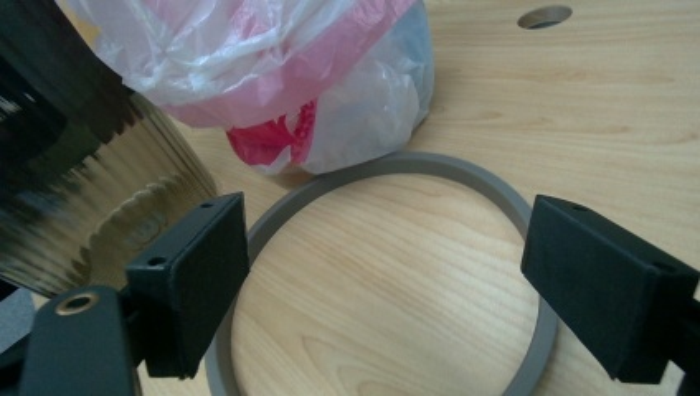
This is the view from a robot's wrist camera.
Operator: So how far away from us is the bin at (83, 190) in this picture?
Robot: 24.6 cm.
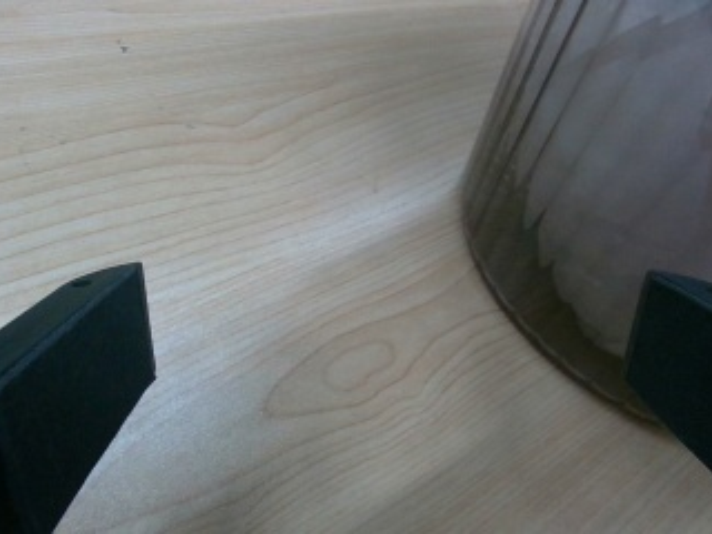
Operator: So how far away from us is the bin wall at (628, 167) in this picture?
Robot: 12.1 cm.
